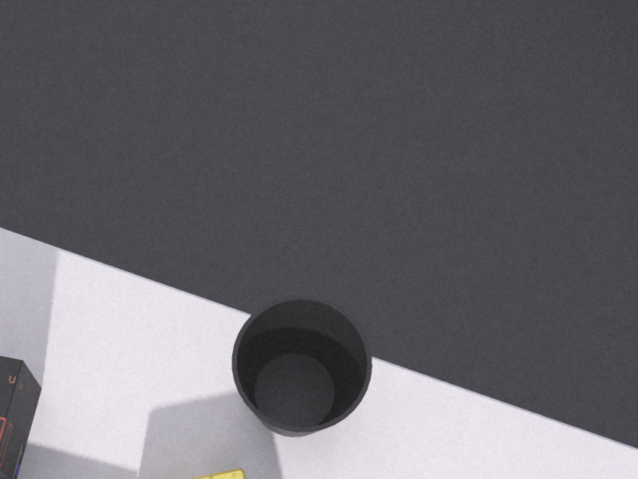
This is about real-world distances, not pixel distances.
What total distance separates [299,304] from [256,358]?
56 millimetres

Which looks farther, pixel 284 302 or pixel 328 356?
pixel 328 356

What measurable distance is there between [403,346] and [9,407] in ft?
2.89

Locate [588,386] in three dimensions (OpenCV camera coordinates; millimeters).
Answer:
(356, 194, 1469)

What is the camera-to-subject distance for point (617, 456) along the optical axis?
2.393 ft

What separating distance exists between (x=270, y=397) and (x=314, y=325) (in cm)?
6.3

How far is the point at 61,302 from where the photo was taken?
73.7 cm

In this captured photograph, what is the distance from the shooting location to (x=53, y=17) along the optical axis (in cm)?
160.1

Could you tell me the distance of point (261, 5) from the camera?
1635 mm

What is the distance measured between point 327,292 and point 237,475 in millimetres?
825

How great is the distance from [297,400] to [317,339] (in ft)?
0.14

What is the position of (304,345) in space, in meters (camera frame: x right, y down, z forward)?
(-0.010, 0.068, 0.721)

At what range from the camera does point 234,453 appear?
0.71m

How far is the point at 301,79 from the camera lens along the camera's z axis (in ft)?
5.24

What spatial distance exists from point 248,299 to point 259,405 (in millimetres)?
758

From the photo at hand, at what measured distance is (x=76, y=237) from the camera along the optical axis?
4.876 feet

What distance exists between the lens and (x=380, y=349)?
4.805 feet

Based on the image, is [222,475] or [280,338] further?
[280,338]

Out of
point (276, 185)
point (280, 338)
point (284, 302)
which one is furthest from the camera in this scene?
point (276, 185)

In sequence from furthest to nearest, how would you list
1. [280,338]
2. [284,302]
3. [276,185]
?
1. [276,185]
2. [280,338]
3. [284,302]

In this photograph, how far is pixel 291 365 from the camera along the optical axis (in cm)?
73.0

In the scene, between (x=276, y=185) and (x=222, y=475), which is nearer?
(x=222, y=475)

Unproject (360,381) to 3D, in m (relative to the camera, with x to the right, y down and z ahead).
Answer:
(0.025, 0.084, 0.662)
